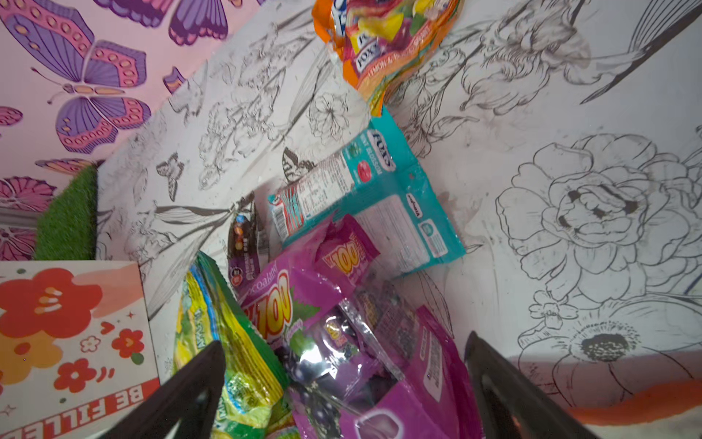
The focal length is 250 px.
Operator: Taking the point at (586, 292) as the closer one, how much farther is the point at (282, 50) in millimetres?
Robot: 182
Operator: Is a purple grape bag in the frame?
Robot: yep
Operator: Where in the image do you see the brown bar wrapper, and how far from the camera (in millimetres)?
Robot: (242, 243), 277 mm
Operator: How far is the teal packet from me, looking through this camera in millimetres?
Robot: 205
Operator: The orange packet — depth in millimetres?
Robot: 212
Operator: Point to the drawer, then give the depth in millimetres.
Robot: not in this picture
